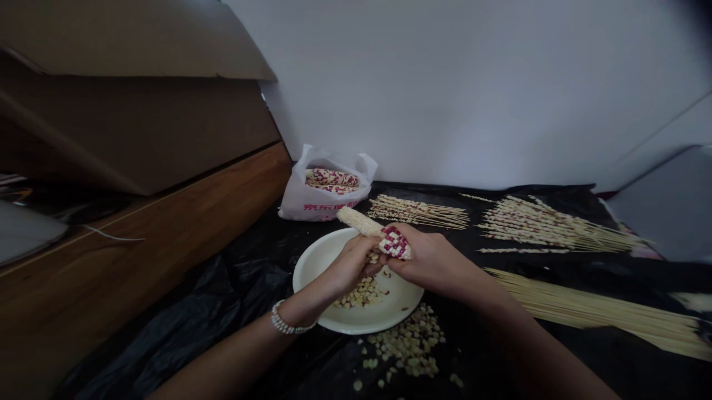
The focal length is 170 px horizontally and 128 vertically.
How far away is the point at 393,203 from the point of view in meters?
0.491

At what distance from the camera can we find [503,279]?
31.0 cm

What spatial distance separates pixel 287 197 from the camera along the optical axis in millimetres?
403

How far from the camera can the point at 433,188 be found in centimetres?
58.5

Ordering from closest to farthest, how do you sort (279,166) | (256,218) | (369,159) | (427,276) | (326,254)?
(427,276)
(326,254)
(369,159)
(256,218)
(279,166)

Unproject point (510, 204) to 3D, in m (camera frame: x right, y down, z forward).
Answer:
(0.414, 0.006, 0.486)

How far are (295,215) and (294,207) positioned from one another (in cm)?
5.5

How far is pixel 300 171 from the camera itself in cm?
33.6

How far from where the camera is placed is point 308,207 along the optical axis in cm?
39.2

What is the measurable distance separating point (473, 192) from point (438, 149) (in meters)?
0.215

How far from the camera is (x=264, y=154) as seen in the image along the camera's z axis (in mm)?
484

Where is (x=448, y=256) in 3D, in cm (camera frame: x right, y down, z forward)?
(9.1, 7.5, 18.4)

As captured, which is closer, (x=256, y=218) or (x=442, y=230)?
(x=442, y=230)

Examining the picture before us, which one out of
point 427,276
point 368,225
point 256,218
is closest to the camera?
point 427,276

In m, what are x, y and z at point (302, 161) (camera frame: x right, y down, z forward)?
(-0.115, -0.105, 0.338)

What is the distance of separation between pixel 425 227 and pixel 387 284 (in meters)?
0.205

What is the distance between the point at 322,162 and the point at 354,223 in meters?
0.367

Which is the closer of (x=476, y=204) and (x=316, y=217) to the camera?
(x=316, y=217)

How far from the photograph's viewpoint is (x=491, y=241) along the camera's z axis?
0.395m

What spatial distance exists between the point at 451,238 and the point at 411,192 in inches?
8.92

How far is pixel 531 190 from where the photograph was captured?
516 millimetres

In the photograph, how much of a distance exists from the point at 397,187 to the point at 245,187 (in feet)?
1.445
